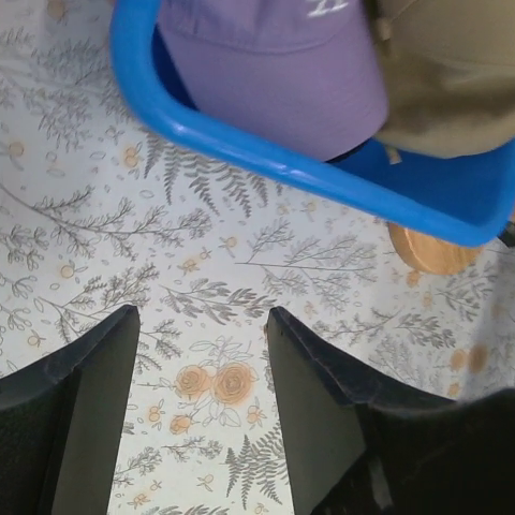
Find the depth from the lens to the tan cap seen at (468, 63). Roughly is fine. The tan cap seen at (468, 63) is at a depth of 27 centimetres.
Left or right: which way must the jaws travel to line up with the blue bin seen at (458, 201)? Measured against the claw, the blue bin seen at (458, 201) lies right.
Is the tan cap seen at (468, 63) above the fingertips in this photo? Yes.
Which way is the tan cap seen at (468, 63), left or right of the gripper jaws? Relative to my fingers, the tan cap seen at (468, 63) is on my right.
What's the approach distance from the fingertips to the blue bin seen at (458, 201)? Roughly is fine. The gripper's remaining advance to be level with the blue bin seen at (458, 201) is 16 centimetres.
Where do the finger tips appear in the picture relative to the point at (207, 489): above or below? The finger tips appear above the point at (207, 489) in the picture.
